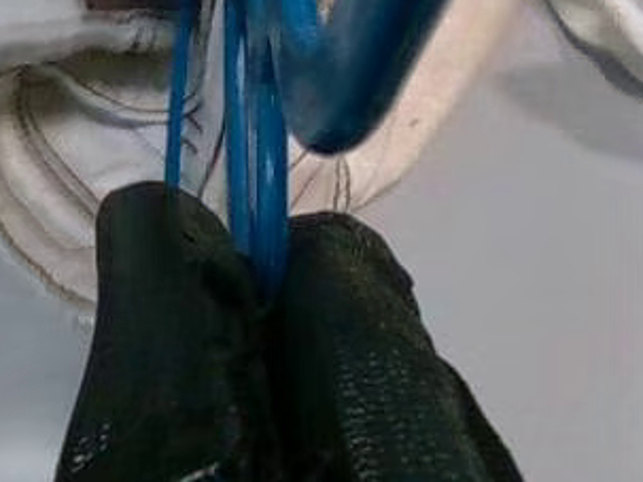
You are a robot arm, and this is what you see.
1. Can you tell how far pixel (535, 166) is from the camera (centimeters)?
23.3 centimeters
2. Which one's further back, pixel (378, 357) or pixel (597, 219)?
pixel (597, 219)
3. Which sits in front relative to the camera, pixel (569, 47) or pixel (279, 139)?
pixel (279, 139)
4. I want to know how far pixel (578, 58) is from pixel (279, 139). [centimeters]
18.6 centimeters
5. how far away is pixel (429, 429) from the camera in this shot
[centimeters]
6.4 centimeters
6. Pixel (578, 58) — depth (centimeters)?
25.2 centimeters
